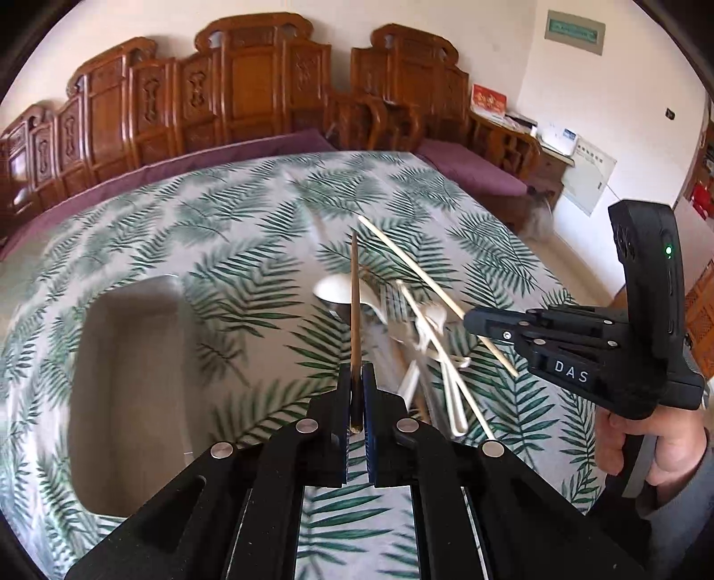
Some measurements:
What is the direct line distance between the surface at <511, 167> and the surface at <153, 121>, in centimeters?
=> 167.0 cm
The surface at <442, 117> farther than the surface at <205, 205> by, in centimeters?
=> 79.6 cm
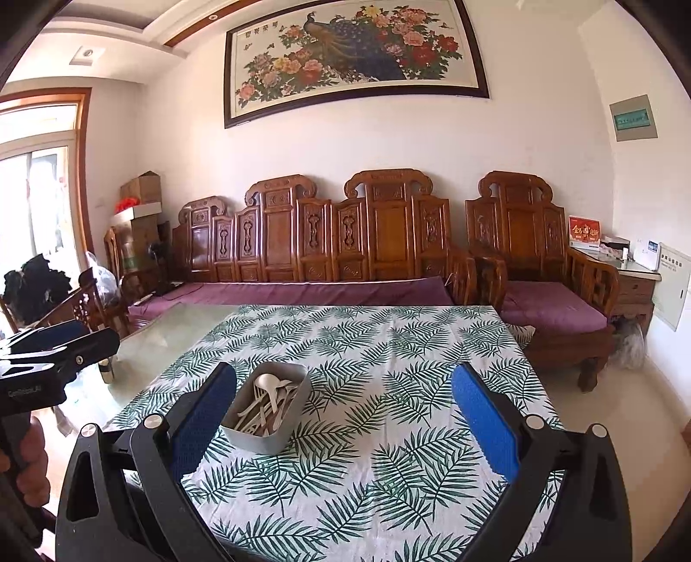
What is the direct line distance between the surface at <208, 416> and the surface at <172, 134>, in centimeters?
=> 256.0 cm
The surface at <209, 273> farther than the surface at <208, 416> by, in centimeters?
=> 174.5 cm
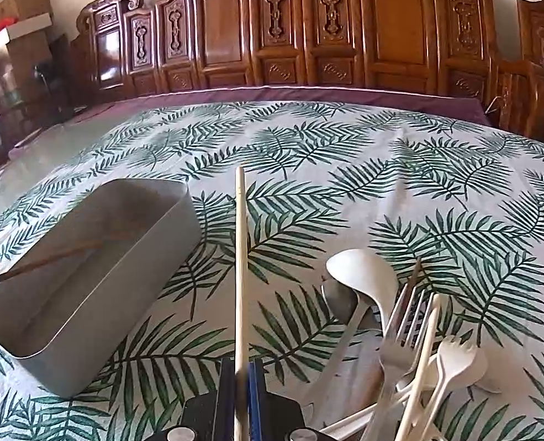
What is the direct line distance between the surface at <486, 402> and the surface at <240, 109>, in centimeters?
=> 62.9 cm
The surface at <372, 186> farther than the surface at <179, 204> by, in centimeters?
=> 9.1 cm
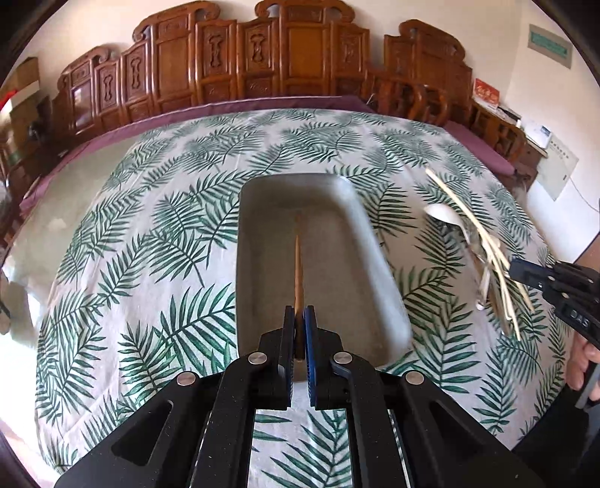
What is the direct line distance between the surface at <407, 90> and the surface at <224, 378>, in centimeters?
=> 101.2 cm
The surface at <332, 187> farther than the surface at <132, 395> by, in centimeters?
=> 11.6 cm
